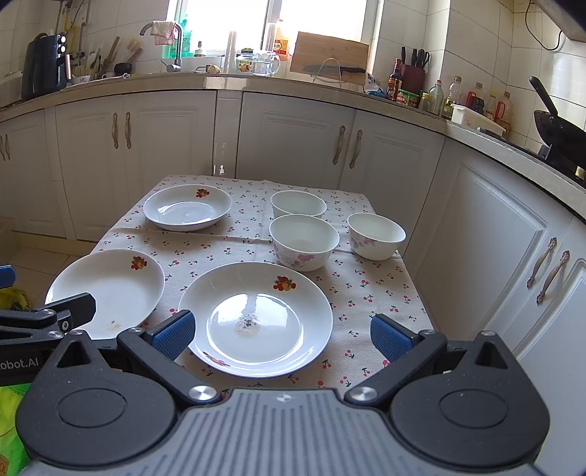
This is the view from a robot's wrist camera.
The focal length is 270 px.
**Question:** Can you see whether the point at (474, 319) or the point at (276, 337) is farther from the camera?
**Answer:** the point at (474, 319)

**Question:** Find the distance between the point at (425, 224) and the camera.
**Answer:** around 1.013 m

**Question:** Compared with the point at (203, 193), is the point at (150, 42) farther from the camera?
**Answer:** yes

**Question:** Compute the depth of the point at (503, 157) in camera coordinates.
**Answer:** around 0.517 m

